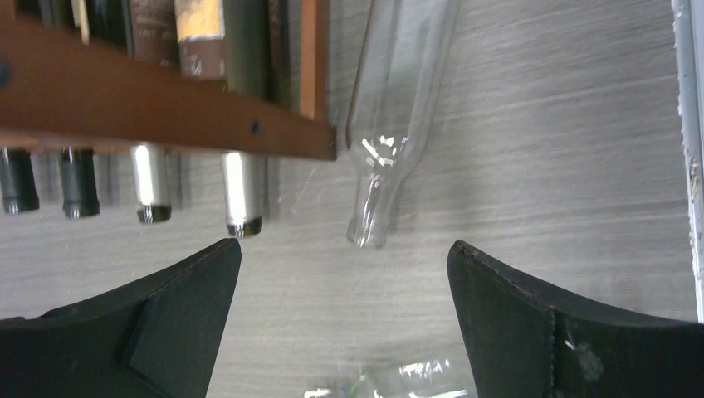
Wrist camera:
Compared with the fingertips, the labelled bottle @ <21, 199> sits off to the side by 35 centimetres to the left.
The arm's lateral step to align the jaws with the rack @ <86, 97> is 8 centimetres to the left.
In the gripper's forward direction, the gap from the tips to the rack measures 1 centimetre.
